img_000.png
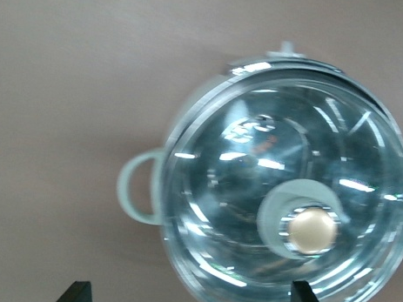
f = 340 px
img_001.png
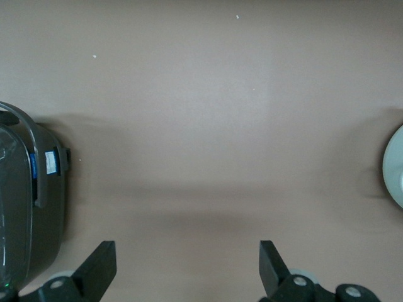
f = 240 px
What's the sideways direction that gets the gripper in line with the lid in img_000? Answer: Right.
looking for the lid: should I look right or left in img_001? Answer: Left.
